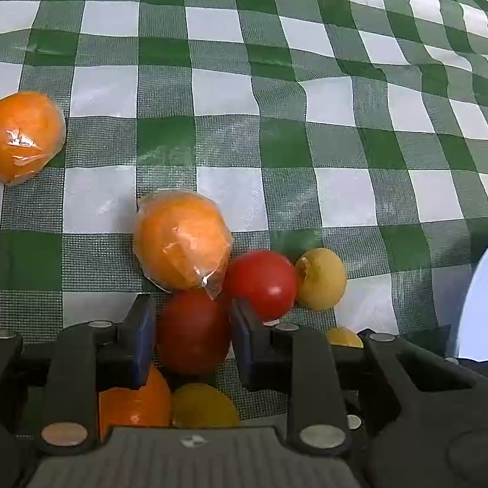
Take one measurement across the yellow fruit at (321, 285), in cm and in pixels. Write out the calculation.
True span ≈ 2.7 cm
Opposite edges: (320, 247), (323, 310)
Span in pixels = √((323 − 320)² + (310 − 247)²) = 63 px
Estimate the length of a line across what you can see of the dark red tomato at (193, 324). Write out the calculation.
True span ≈ 3.0 cm
Opposite edges: (193, 289), (193, 376)
Span in pixels = 376 − 289 = 87 px
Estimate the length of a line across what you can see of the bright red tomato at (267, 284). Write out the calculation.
True span ≈ 2.9 cm
Opposite edges: (234, 258), (293, 305)
Span in pixels = √((293 − 234)² + (305 − 258)²) = 75 px
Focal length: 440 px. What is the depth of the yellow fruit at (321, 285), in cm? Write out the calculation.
Depth = focal length × true span / span in pixels = 440 × 2.7 / 63 = 18.9 cm
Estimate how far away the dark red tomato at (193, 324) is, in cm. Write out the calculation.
Depth = focal length × true span / span in pixels = 440 × 3.0 / 87 = 15.2 cm
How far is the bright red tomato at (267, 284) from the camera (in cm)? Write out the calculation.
Depth = focal length × true span / span in pixels = 440 × 2.9 / 75 = 17.0 cm
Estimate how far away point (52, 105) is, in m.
0.177
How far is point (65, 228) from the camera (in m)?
0.177
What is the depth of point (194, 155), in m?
0.203
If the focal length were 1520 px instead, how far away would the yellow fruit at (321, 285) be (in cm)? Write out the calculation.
Depth = focal length × true span / span in pixels = 1520 × 2.7 / 63 = 65.1 cm
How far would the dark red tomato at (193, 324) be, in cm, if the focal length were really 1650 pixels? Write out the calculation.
Depth = focal length × true span / span in pixels = 1650 × 3.0 / 87 = 56.9 cm
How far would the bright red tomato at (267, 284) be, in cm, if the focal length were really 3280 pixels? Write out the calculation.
Depth = focal length × true span / span in pixels = 3280 × 2.9 / 75 = 126.8 cm
